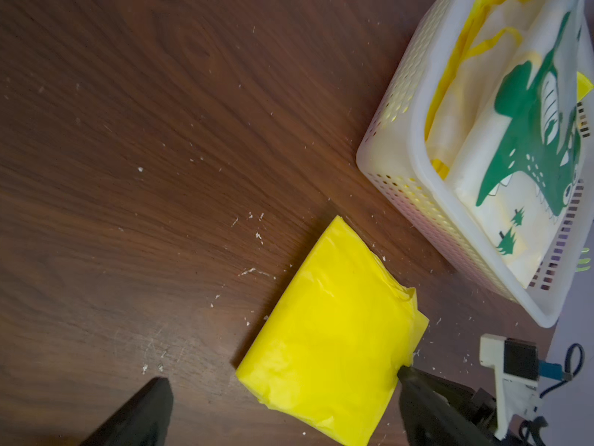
To line the hand up with the basket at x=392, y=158, how far left or right, and how far up or down in cm? Answer in a sentence. The end effector points straight at the basket after shifting 8.5 centimetres right and 5.1 centimetres up.
Camera distance of the basket in cm? Answer in a sentence. The range from the camera to the basket is 20.1 centimetres.
